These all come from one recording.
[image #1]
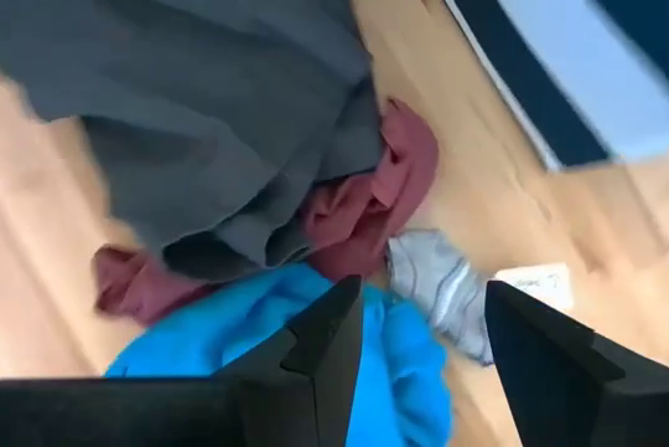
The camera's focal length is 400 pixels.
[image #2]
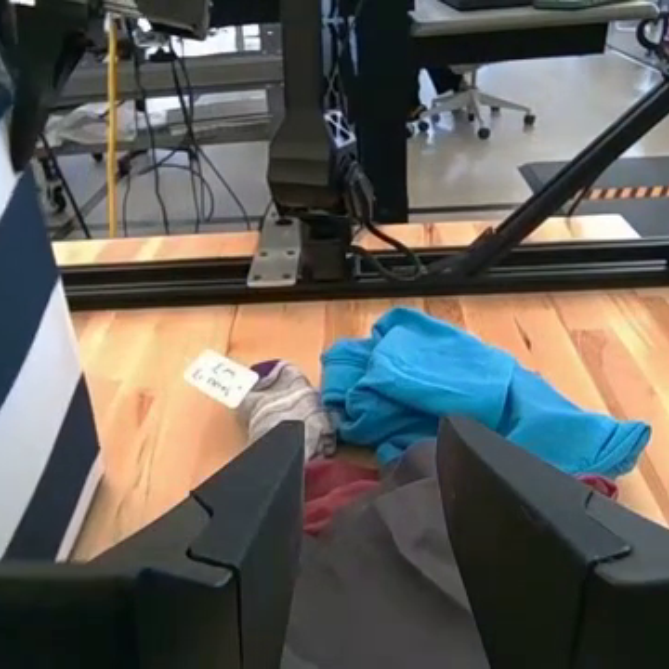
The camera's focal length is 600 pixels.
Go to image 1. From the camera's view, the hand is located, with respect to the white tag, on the left.
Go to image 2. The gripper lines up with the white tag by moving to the left.
